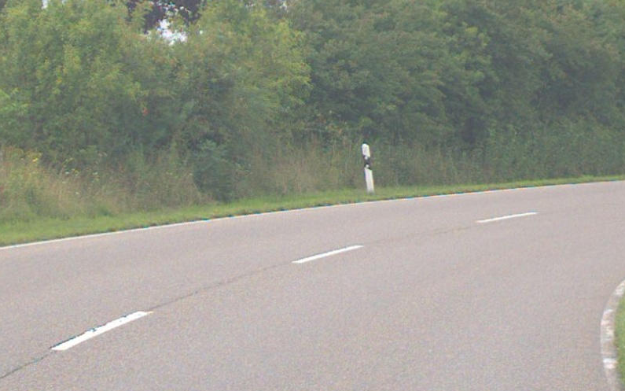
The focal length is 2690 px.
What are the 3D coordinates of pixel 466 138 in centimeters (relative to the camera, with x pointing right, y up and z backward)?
(376, 138, -6572)

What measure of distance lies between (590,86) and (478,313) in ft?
165

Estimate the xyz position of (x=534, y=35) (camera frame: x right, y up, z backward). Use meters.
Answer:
(5.46, 3.90, -66.28)

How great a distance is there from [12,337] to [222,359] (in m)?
2.02

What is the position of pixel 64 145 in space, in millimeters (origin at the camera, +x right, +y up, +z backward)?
(-4192, 828, -45373)

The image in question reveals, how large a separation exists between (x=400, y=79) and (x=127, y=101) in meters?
14.2

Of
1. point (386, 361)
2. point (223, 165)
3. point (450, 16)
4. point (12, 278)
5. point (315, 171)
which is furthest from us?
point (450, 16)

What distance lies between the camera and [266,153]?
168 feet

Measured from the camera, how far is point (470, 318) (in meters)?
22.0

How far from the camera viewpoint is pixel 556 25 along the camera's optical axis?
67.2 metres

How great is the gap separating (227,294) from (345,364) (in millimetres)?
6879

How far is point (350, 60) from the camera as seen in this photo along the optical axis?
2284 inches

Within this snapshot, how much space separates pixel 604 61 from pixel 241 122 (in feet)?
77.5

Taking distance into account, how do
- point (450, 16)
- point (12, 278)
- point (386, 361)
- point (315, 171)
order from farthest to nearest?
1. point (450, 16)
2. point (315, 171)
3. point (12, 278)
4. point (386, 361)

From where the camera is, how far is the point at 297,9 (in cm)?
6006

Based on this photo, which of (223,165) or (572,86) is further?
(572,86)

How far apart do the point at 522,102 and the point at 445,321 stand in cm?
4498

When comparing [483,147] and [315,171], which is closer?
[315,171]

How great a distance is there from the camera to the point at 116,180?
150 feet

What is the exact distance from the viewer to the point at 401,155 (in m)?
58.5

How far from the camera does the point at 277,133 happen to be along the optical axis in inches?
2120

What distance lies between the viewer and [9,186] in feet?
131

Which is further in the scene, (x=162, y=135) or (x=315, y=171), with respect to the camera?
(x=315, y=171)
